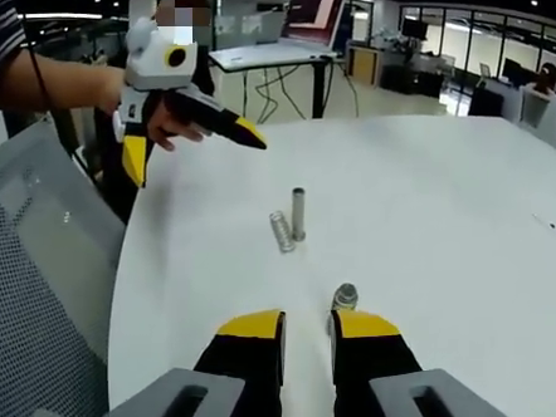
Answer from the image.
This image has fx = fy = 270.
**Question:** depth from camera for pixel (x=409, y=103)
Answer in centimeters. Number only.
**Answer:** 344.9

**Question:** the camera and pixel (x=242, y=171) less than 20 cm apart?
**Answer:** no

**Question:** Find out if pixel (x=149, y=334) is farther than 10 cm from the camera
**Answer:** yes

**Question:** Which lies at the greater depth: pixel (x=403, y=353) or pixel (x=417, y=58)?
**Answer:** pixel (x=417, y=58)

**Question:** Can you measure pixel (x=417, y=58) to pixel (x=149, y=334)? Answer in centimeters. Number only.
**Answer:** 505.3

**Question:** How far back from the lens is pixel (x=175, y=216)? Answer in centimeters. Number only.
**Answer:** 31.7

**Question:** Depth to pixel (x=409, y=322), please. Answer in centimeters. Number only.
**Answer:** 18.7

